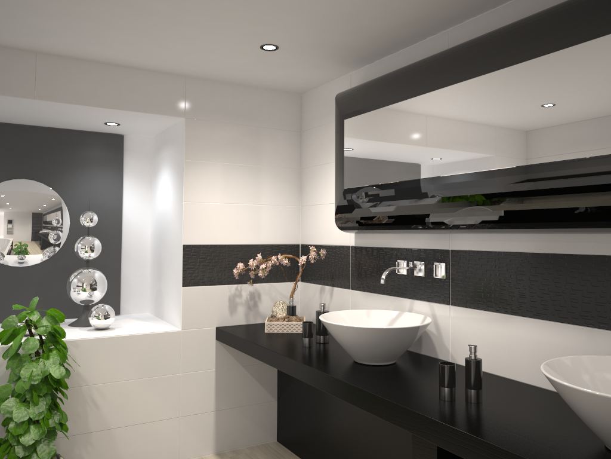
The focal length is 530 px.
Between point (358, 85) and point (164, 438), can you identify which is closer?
point (358, 85)

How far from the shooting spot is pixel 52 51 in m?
3.07

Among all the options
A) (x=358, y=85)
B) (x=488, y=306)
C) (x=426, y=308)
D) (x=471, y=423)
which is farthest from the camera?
(x=358, y=85)

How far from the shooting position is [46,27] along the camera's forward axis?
2.72 meters

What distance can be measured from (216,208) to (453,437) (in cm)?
231

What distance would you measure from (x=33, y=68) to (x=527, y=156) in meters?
2.72

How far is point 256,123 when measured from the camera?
149 inches

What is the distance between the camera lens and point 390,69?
3094 mm

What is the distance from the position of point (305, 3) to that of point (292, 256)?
5.46ft

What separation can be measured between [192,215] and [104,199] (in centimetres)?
93

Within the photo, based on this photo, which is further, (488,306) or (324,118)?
(324,118)

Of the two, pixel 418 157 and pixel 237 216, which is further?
pixel 237 216

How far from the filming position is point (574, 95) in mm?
1824

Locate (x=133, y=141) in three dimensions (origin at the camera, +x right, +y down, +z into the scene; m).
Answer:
(-1.36, -0.56, 4.18)

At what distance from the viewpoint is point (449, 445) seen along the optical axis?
174cm

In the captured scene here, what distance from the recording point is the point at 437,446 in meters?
1.80

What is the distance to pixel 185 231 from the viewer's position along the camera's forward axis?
3.50 meters

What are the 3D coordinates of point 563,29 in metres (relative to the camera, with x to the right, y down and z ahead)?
(0.92, -0.65, 1.88)

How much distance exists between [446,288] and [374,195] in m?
0.60

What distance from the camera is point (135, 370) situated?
3.31 meters

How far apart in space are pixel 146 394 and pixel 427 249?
6.49ft

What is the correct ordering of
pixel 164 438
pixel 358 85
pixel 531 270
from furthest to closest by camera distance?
pixel 164 438, pixel 358 85, pixel 531 270

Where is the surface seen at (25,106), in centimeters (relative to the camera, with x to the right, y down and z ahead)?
(-171, -65, 322)
